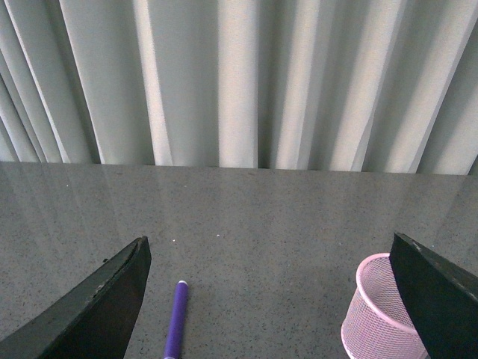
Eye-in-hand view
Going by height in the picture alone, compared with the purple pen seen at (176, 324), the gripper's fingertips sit higher.
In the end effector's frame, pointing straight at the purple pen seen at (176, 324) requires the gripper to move down.
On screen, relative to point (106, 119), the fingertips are lower.
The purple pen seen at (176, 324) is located 289 mm from the end effector's fingertips.
